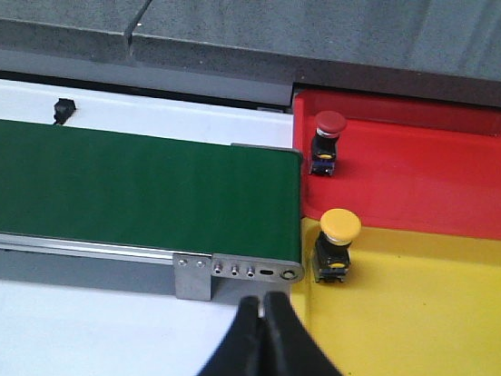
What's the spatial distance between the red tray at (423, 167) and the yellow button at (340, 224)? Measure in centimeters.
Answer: 24.1 centimeters.
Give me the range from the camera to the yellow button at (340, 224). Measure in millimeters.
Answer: 409 millimeters.
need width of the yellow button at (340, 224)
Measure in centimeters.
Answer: 3.6 centimeters.
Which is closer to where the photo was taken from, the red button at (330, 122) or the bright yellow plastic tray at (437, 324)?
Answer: The bright yellow plastic tray.
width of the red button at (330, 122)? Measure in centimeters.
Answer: 3.5 centimeters.
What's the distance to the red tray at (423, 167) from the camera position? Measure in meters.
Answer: 0.592 meters.
